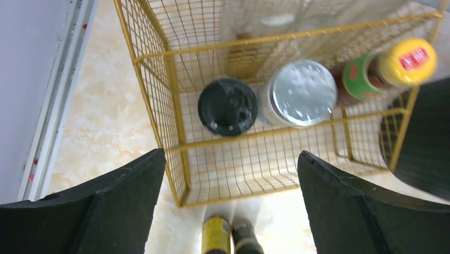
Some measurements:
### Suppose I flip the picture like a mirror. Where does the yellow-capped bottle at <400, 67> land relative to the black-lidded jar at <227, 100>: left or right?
left

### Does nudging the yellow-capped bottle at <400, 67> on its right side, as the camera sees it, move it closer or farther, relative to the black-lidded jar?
closer

